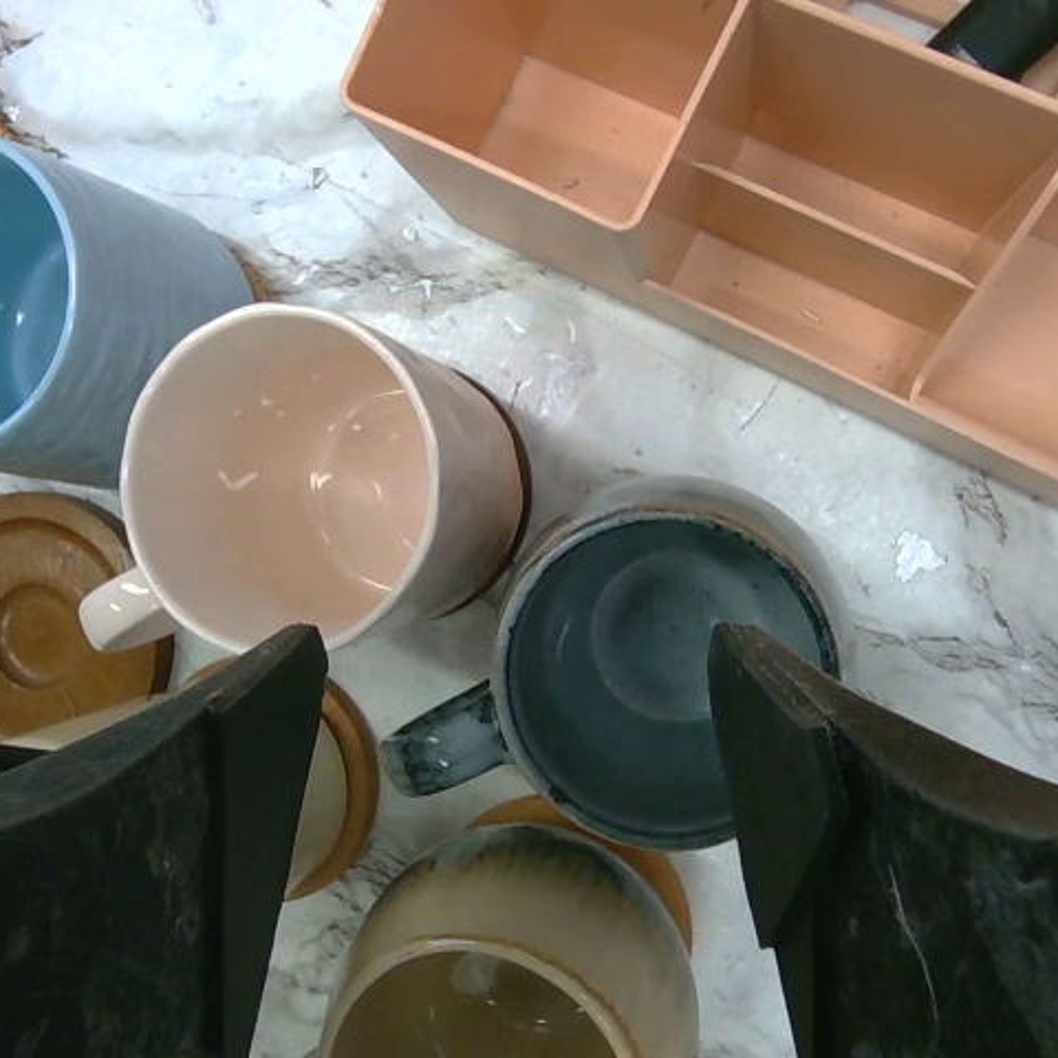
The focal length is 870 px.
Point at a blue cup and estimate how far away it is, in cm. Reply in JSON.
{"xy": [18, 287], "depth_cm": 30.9}
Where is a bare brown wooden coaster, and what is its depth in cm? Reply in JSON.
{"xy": [5, 662], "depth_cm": 33.1}
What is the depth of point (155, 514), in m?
0.226
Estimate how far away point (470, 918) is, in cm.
21.2
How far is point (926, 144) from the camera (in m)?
0.223
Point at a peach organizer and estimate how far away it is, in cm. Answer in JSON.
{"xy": [926, 236], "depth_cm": 26.2}
